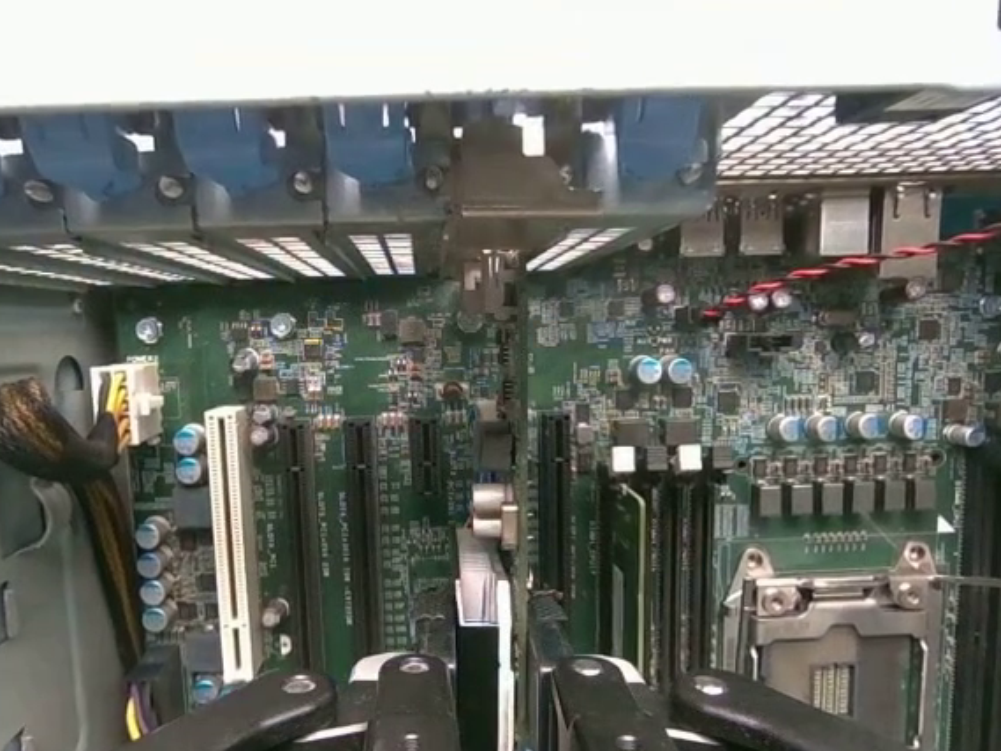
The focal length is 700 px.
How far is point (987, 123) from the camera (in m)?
0.138
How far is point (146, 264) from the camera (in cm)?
15.7
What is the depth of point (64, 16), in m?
0.065
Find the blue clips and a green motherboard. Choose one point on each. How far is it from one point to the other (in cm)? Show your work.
Blue clips: at (222, 159), depth ≈ 9.7 cm
Green motherboard: at (398, 493), depth ≈ 22.4 cm
Offset in the image plane ≈ 6.4 cm
Depth offset = 22.4 − 9.7 = 12.7 cm
Distance = √(offset in the image plane² + depth offset²) = √(6.4² + 12.7²) = 14.2 cm
